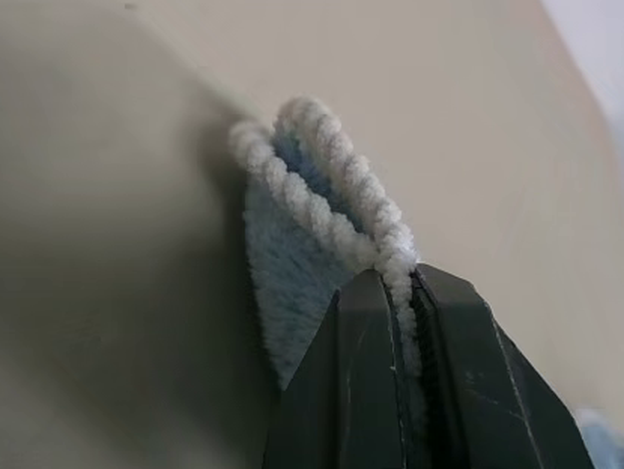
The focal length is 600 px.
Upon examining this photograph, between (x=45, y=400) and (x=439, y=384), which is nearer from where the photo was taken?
(x=439, y=384)

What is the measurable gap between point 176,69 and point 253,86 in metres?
0.030

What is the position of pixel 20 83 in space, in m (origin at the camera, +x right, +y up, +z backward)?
(-0.055, 0.029, -0.113)

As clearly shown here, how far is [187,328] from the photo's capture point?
0.121 metres

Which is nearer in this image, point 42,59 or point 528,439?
point 528,439

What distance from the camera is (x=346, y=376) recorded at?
0.067 metres

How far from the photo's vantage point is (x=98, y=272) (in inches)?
4.38

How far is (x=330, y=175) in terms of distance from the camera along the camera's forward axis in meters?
0.117

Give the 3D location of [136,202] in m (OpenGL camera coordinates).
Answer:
(-0.036, 0.007, -0.124)

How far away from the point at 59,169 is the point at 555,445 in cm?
9.6

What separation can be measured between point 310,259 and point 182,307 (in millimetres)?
28

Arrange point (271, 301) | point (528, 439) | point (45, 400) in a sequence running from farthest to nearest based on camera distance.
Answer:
point (271, 301), point (45, 400), point (528, 439)

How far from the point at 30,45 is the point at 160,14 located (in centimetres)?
4.4

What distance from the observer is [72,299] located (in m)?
0.106

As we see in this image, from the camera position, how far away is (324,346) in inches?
2.91

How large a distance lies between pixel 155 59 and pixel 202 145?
2.4 centimetres

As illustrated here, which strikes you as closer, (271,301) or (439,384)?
(439,384)

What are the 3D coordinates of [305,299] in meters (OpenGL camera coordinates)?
(-0.001, -0.013, -0.121)

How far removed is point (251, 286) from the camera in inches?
5.46

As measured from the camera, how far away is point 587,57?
81.9cm

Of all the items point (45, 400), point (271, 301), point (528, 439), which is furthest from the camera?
point (271, 301)

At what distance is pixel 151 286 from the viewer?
11.9 centimetres

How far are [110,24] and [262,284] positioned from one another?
0.070 meters
